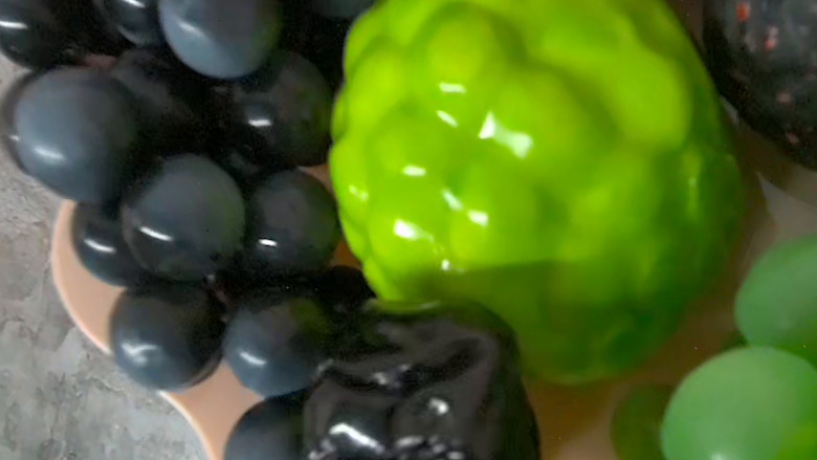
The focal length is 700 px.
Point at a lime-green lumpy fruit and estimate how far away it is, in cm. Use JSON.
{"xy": [532, 167], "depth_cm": 9.2}
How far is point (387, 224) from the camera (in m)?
0.105
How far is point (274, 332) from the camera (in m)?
0.111
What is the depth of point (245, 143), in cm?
11.5
